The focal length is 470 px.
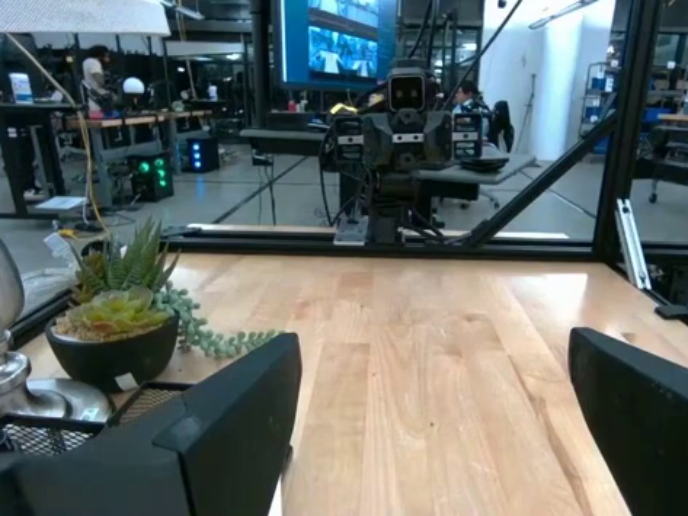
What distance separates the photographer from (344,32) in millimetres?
1469

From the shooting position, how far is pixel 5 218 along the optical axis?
13.536 feet

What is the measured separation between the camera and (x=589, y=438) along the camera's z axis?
34.3 cm

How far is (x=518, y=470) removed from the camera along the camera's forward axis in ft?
1.036

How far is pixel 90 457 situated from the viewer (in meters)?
0.057

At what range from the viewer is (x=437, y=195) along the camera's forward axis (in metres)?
1.236

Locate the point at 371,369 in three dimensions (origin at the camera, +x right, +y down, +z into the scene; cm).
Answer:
(2.7, 10.7, 44.8)

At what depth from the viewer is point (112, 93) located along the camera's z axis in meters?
4.283

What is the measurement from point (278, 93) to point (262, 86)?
4.9 cm

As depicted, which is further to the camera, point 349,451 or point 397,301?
point 397,301

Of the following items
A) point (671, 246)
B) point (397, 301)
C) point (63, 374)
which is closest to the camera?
point (63, 374)

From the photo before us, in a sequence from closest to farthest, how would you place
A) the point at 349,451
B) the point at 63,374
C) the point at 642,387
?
the point at 642,387, the point at 349,451, the point at 63,374

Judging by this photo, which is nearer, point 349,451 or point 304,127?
point 349,451

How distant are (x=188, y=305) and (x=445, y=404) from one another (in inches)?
10.02

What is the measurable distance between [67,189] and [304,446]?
4.719 m

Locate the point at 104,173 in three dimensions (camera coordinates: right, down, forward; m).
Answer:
(-2.105, -0.743, 4.352)

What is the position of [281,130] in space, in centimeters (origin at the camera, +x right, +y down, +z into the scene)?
(-18.5, -38.4, 144.3)

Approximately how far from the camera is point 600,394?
0.088 m

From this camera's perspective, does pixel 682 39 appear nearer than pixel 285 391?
No

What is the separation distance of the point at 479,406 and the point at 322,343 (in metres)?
0.178

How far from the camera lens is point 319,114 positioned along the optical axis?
1446 mm

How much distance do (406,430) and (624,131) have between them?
0.579 m

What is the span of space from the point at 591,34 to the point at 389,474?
5.152 m
